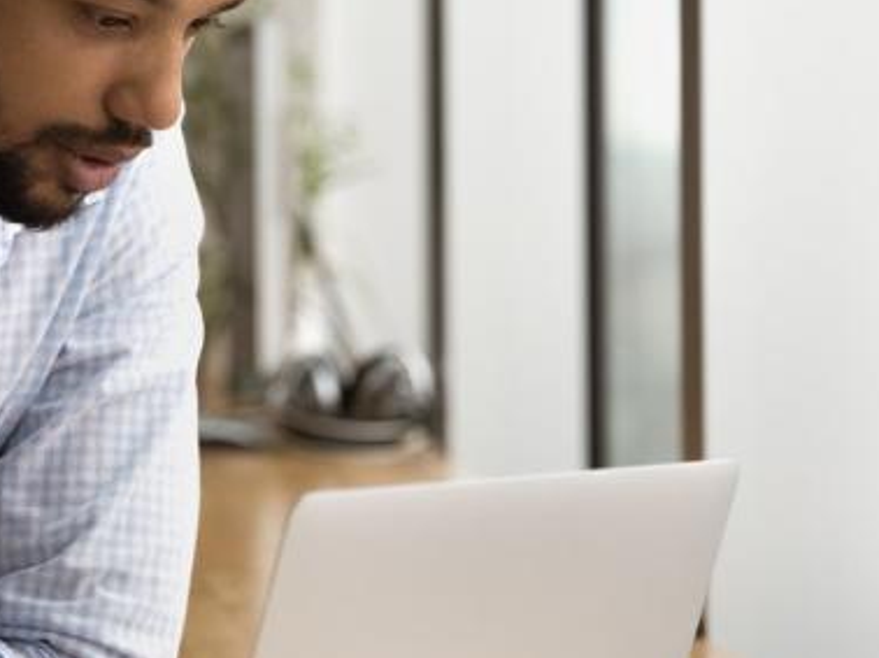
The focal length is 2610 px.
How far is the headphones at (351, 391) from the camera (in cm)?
362.3
